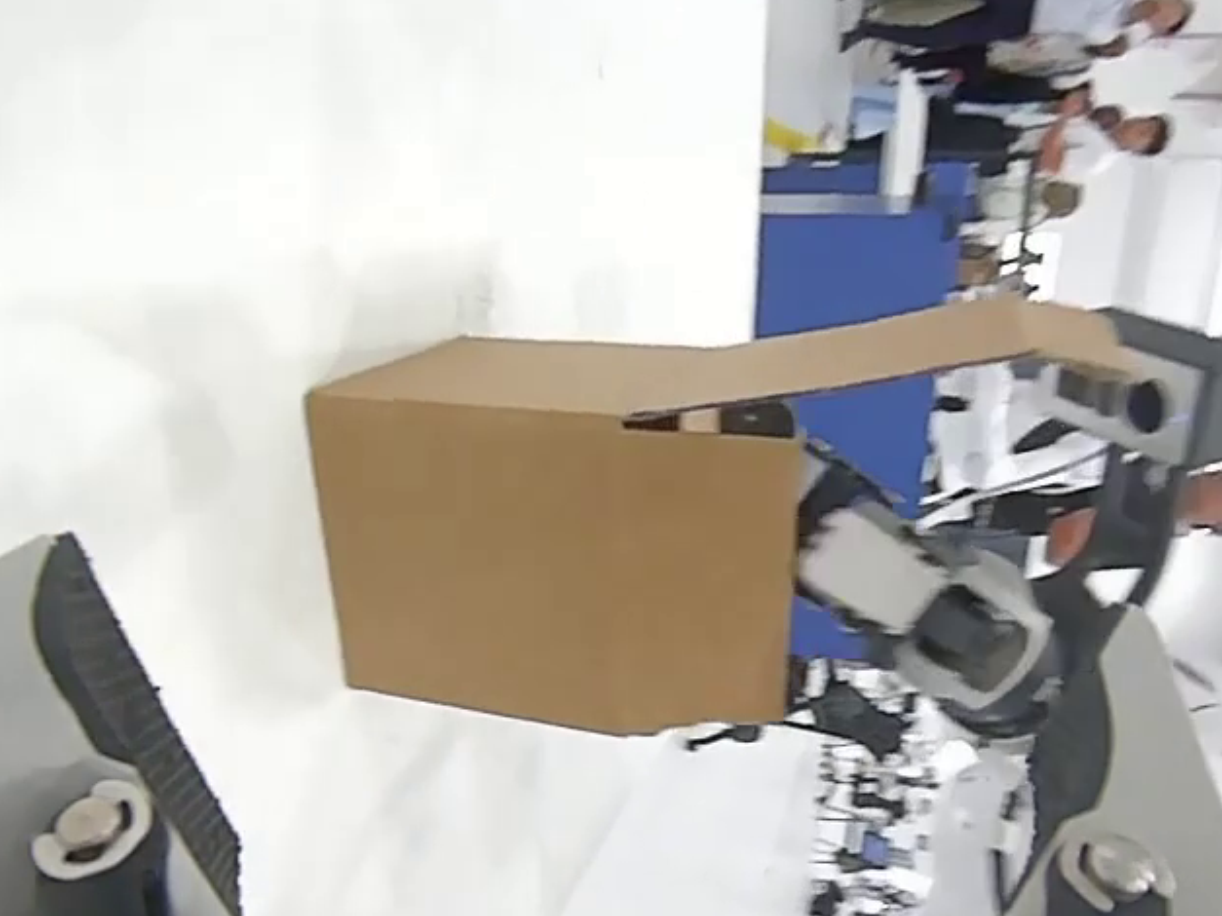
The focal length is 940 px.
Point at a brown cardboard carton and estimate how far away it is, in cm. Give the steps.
Position in the image: (527, 552)
Endpoints: (711, 350), (738, 721)
Span in the image = √((738 - 711)² + (721 - 350)²) = 372 px
Physical span ≈ 9.0 cm
Depth = focal length · physical span / span in the image = 940 · 9.0 / 372 = 22.7 cm
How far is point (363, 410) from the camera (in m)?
0.22
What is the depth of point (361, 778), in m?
0.26
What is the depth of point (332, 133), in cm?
21.7
